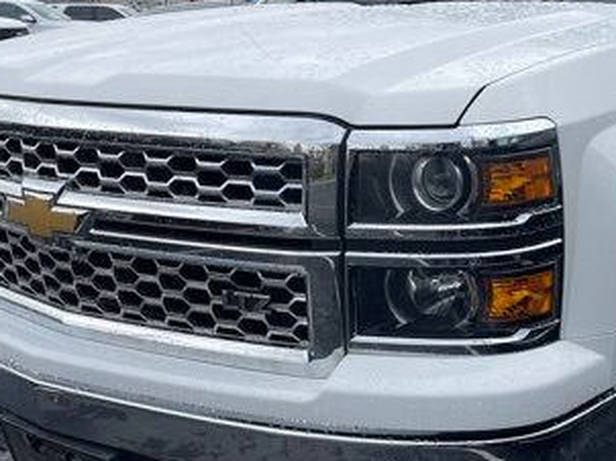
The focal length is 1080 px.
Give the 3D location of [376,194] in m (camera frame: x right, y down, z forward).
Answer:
(0.12, -0.06, 1.96)

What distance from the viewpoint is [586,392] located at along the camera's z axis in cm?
200

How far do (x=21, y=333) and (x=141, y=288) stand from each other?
399mm

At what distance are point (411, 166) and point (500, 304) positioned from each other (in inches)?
12.0

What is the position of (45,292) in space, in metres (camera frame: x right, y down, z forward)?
(-0.59, 0.14, 2.54)

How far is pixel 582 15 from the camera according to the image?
2.69 meters

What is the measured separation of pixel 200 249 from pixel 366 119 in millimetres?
426

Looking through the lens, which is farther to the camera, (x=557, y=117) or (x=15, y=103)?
(x=15, y=103)

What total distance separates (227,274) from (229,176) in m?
0.19

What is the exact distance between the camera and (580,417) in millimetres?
2004

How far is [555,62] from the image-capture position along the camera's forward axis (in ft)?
6.98

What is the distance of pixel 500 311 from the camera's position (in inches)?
77.2

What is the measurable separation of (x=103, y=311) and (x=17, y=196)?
33cm

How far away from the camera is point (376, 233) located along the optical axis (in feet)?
6.41

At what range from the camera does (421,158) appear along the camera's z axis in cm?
193

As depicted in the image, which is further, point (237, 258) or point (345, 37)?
point (345, 37)

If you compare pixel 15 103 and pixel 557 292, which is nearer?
pixel 557 292

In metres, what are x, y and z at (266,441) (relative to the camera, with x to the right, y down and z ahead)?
(-0.08, 0.40, 2.05)

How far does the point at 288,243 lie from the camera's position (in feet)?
6.66

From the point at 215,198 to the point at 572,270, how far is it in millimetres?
694

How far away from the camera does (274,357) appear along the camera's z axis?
208 centimetres
